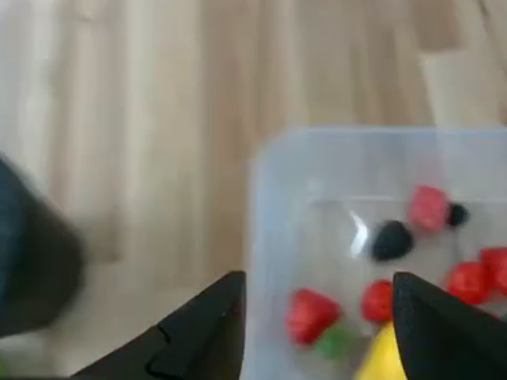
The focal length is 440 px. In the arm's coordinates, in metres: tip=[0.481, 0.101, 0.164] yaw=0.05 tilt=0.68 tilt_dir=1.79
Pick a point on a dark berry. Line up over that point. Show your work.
Dark berry: pixel (394, 239)
Where the gripper would land: (342, 334)
Gap right in the image: about 0.033 m
Gap up in the image: about 0.052 m
Image right, in the arm's axes = (cos(yaw), sin(yaw)) = (cos(0.05), sin(0.05)) = (0.999, 0.050)
Image up, in the arm's axes = (-sin(yaw), cos(yaw)) = (-0.050, 0.999)
Move = gap right * image right + gap up * image up = 0.033 * (0.999, 0.050) + 0.052 * (-0.050, 0.999) = (0.030, 0.054) m
Target = tip + move = (0.481, 0.101) + (0.030, 0.054) = (0.511, 0.155) m
Length of the move = sqrt(0.030^2 + 0.054^2) = 0.062 m
Already lined up (within 0.02 m)? 0.062 >= 0.02, so no
